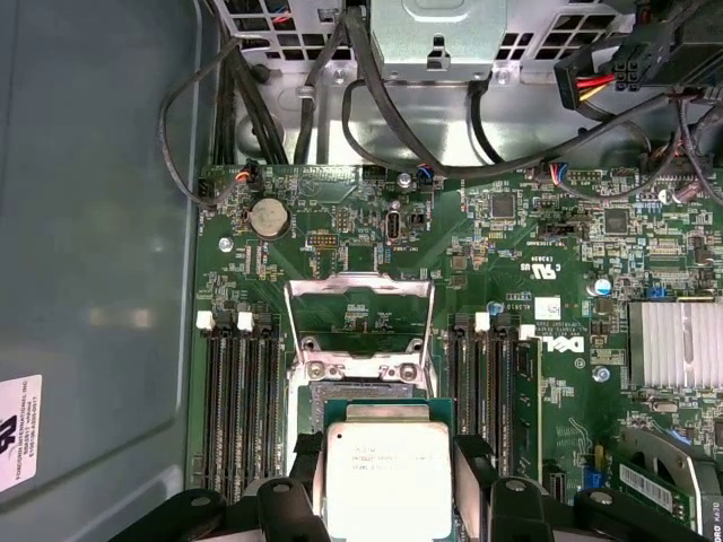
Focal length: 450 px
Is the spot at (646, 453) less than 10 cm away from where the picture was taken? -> No.
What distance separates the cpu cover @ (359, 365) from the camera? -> Roughly 22.2 cm.
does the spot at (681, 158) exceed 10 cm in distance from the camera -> Yes.
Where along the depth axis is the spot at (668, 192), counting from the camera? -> Roughly 23.1 cm.
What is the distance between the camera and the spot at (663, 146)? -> Roughly 23.1 cm.
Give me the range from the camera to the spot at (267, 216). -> Roughly 23.3 cm.
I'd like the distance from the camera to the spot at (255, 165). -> Roughly 22.6 cm.
